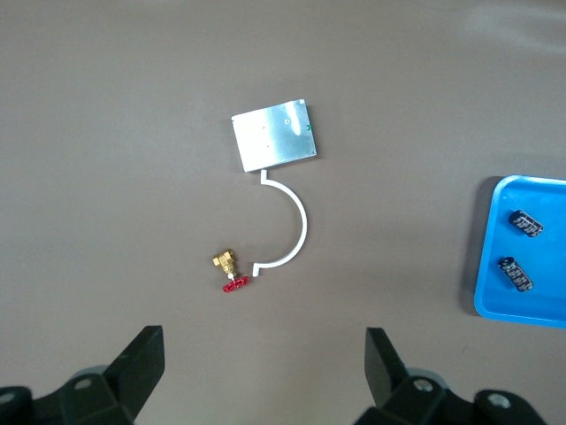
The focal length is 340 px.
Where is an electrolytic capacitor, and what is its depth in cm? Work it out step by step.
Location: (508, 265)
Edge pixels: (503, 259), (528, 290)
Size in pixels = √((528 - 503)² + (290 - 259)²) = 40 px
Physical size ≈ 7.0 cm
Depth = focal length · physical size / size in pixels = 340 · 7.0 / 40 = 59.5 cm
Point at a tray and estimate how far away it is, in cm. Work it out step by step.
Location: (535, 195)
Edge pixels: (518, 321), (536, 177)
Size in pixels = √((536 - 518)² + (321 - 177)²) = 145 px
Physical size ≈ 26.0 cm
Depth = focal length · physical size / size in pixels = 340 · 26.0 / 145 = 61.0 cm
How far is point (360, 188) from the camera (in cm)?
63.4
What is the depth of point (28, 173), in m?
0.66
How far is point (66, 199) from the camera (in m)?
0.66
